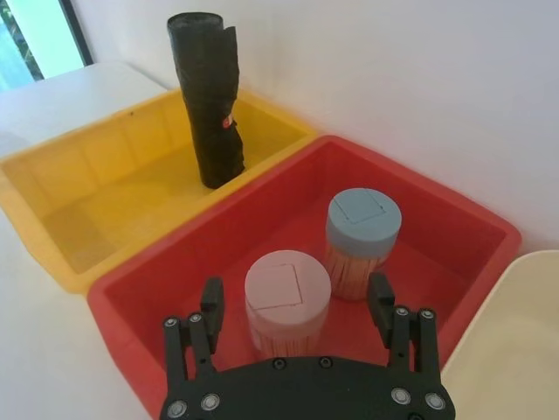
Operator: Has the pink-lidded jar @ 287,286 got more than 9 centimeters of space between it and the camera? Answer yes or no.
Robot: Yes
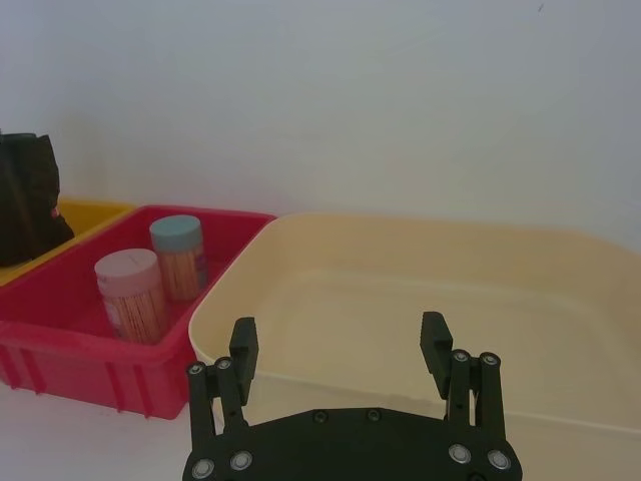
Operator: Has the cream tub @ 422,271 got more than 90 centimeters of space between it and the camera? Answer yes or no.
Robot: No
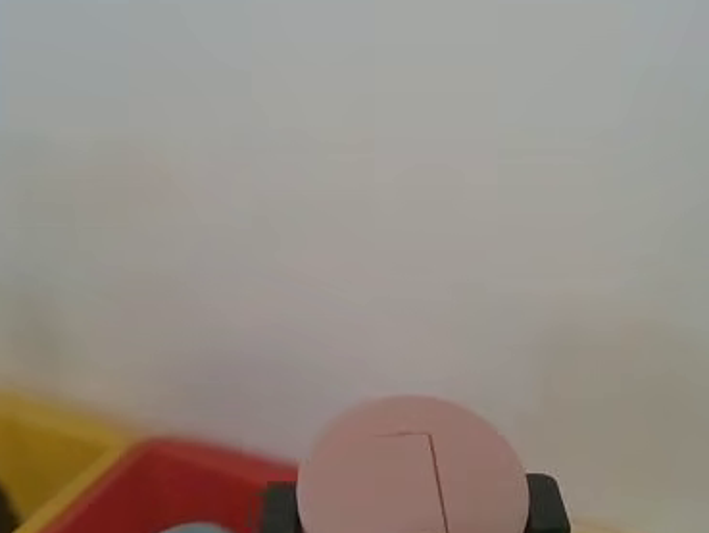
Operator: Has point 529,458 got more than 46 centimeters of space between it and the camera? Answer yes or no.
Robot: No
